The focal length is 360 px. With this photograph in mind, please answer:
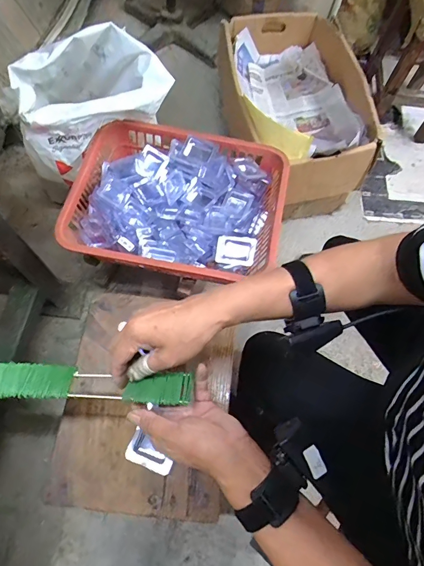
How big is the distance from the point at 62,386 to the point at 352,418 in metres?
0.425

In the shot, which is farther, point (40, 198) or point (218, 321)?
point (40, 198)

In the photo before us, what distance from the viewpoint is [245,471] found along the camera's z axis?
33.1 centimetres

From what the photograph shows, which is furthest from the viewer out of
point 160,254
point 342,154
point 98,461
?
point 342,154

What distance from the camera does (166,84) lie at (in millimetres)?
927

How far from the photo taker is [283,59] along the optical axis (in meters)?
1.528

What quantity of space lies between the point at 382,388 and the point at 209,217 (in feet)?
1.828

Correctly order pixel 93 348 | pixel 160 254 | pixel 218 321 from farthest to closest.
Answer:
1. pixel 160 254
2. pixel 93 348
3. pixel 218 321

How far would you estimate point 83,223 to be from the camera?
34.03 inches

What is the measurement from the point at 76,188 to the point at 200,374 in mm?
648

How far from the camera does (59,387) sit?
387 millimetres

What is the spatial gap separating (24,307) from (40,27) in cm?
135.6

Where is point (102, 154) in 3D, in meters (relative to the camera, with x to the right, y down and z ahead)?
(-0.283, -0.331, 0.936)

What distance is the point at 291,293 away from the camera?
1.223 ft

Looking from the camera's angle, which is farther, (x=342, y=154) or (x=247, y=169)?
(x=342, y=154)

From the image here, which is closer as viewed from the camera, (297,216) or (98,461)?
(98,461)

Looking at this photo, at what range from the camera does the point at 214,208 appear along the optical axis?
93.6cm

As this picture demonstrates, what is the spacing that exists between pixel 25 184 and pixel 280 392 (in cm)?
123.2

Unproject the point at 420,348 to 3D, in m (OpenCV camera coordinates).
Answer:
(0.379, 0.120, 0.660)

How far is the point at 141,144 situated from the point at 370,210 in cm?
91.5

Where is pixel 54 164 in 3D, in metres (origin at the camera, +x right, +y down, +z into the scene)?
(-0.398, -0.300, 0.916)

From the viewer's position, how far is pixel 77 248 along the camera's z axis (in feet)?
2.566

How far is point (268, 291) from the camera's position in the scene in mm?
369
